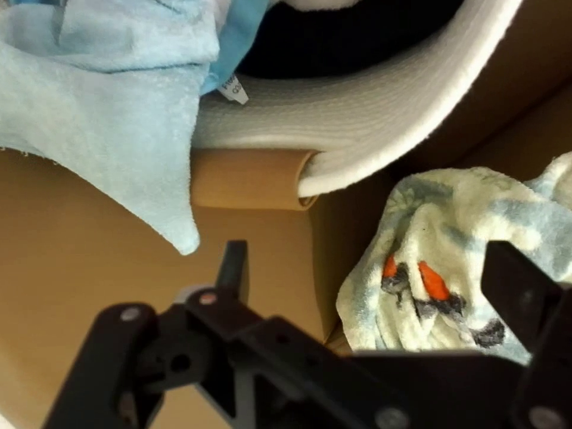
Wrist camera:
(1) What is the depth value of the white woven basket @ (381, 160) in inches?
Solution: About 7.6 inches
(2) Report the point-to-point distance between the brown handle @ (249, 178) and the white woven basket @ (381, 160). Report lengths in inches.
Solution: About 2.8 inches
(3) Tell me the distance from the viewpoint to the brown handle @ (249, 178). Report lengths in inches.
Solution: About 9.0 inches
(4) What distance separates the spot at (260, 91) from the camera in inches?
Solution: About 14.5 inches
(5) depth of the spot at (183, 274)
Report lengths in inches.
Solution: About 13.2 inches
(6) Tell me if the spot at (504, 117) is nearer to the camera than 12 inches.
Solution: Nope
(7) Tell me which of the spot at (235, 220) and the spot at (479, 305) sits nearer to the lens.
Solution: The spot at (479, 305)
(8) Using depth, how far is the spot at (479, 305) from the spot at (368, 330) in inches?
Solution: About 3.4 inches
